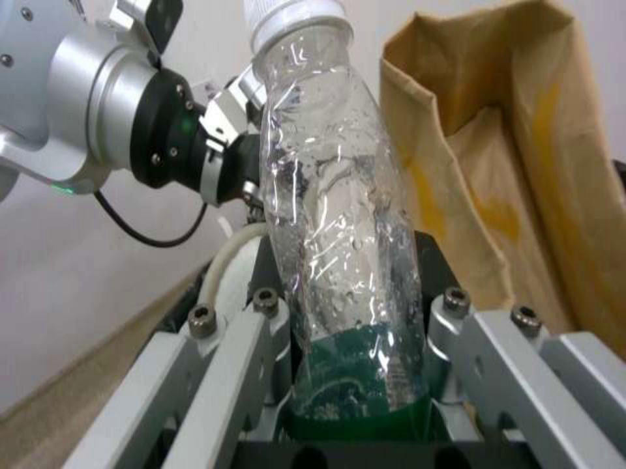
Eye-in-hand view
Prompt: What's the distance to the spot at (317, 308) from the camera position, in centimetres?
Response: Roughly 9.1 cm.

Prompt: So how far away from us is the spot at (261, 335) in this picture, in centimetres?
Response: Around 7.5 cm.

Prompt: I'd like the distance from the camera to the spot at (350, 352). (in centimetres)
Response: The depth is 8.6 cm.

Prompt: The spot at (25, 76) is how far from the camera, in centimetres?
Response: Looks like 21.9 cm.

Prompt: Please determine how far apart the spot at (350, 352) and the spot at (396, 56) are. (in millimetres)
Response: Estimated: 148 mm.

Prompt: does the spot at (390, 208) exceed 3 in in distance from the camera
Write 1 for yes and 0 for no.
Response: 1

